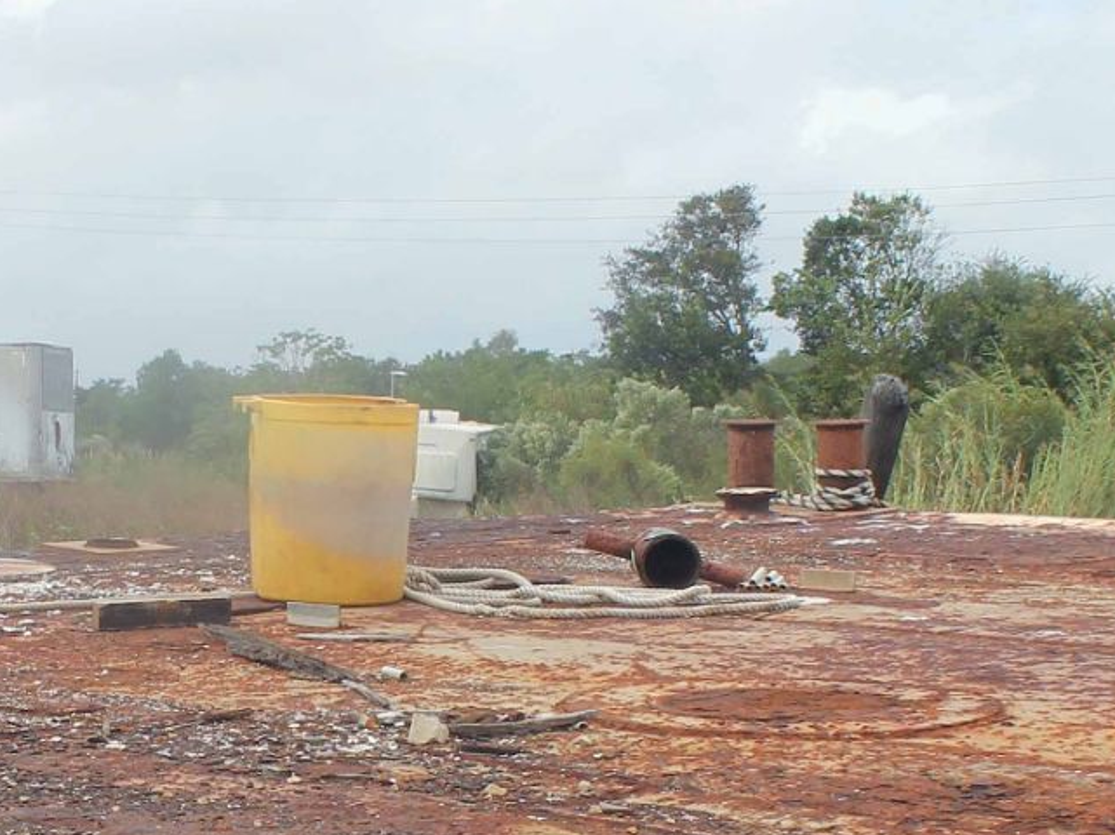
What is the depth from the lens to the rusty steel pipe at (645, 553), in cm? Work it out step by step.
Opposite edges: (584, 548), (703, 558)
Real span across the view: about 36.6 cm
Span in pixels = sqrt((703 - 584)^2 + (558 - 548)^2) = 119 px
Focal length: about 2450 px
Distance = focal length * real span / span in pixels = 2450 * 36.6 / 119 = 753.5 cm
